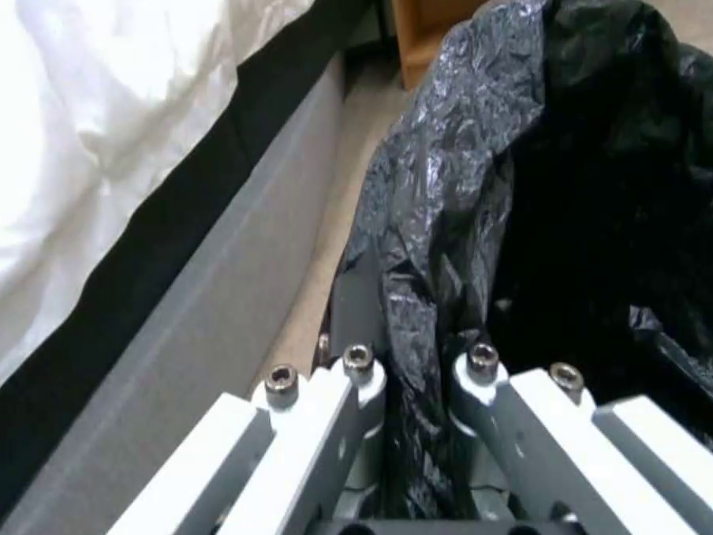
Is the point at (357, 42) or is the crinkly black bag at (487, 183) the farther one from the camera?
The point at (357, 42) is more distant.
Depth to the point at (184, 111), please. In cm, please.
Roughly 44.3 centimeters from the viewpoint.
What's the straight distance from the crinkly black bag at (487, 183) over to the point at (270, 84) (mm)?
Estimated: 642 millimeters.
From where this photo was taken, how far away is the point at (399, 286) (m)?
About 0.106 meters.
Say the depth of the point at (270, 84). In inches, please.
It's 27.1 inches away.
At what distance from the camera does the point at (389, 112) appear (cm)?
Estimated at 114.2 centimeters.
